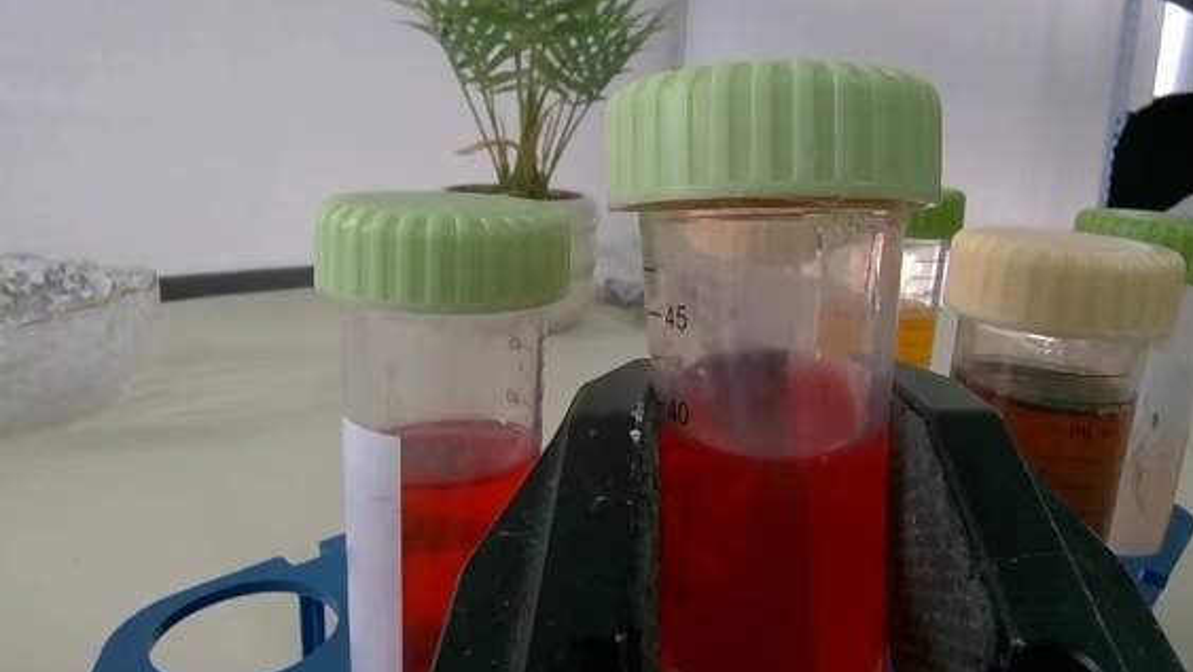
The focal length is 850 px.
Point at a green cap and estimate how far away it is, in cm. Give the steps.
Pixel: (397, 251)
Opposite edges: (316, 252), (568, 252)
Size in the image = 568 - 316 = 252 px
Physical size ≈ 3.4 cm
Distance from the camera = focal length * physical size / size in the image = 850 * 3.4 / 252 = 11.5 cm
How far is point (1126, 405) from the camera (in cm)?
13.9
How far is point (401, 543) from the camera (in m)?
0.120
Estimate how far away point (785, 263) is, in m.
0.079
